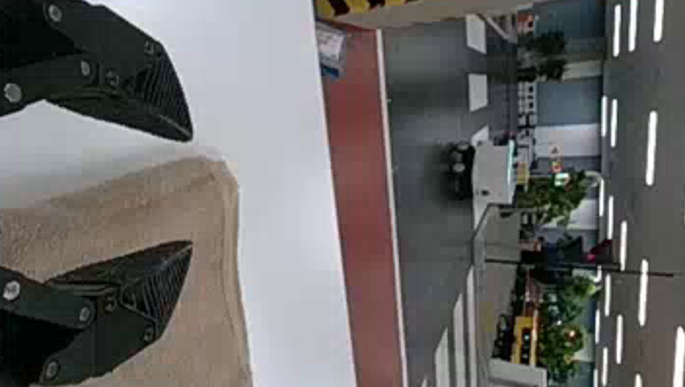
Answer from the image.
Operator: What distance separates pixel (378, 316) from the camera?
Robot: about 9.8 feet
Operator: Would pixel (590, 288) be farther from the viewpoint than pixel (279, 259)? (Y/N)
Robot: Y
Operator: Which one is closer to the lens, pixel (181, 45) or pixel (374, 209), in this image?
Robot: pixel (181, 45)
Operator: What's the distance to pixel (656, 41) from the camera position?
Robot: about 22.7 feet
